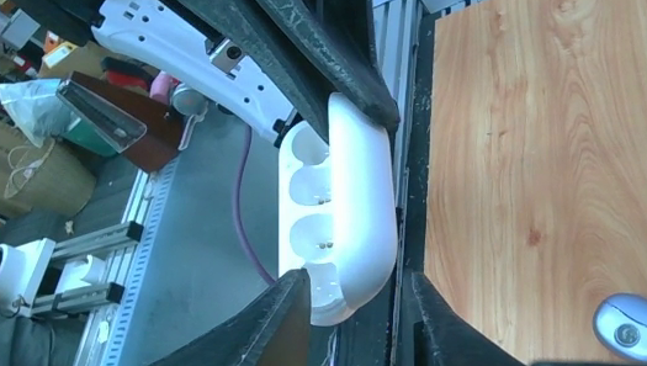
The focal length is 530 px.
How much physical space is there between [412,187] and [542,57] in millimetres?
202

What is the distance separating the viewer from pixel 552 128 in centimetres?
51.9

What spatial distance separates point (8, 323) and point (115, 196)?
2178mm

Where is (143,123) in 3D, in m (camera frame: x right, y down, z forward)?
(-0.308, -0.100, 0.952)

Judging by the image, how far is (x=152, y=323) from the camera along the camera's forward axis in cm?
78.6

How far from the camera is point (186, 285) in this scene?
2.545 ft

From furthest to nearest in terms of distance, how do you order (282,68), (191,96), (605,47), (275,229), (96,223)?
(96,223), (191,96), (275,229), (605,47), (282,68)

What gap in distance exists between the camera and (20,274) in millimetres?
1040

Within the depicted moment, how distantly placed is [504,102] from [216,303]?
44.6 centimetres

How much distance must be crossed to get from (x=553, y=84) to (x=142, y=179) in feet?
2.501

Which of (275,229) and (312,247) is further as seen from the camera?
(275,229)

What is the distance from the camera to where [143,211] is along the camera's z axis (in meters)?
0.963

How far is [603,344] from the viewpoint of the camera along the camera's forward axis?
378 mm

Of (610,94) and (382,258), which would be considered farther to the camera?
(610,94)

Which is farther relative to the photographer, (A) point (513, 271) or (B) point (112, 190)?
(B) point (112, 190)

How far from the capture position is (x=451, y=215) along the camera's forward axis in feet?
1.785

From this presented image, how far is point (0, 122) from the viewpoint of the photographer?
3660mm

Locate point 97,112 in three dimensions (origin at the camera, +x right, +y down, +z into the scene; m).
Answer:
(-0.376, -0.116, 0.931)

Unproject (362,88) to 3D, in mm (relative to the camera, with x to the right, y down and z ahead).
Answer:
(11, -26, 149)

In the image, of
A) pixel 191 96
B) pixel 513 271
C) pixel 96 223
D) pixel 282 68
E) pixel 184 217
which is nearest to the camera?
pixel 282 68

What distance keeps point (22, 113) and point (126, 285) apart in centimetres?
268.5

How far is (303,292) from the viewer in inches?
5.24

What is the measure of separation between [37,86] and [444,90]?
9.618ft
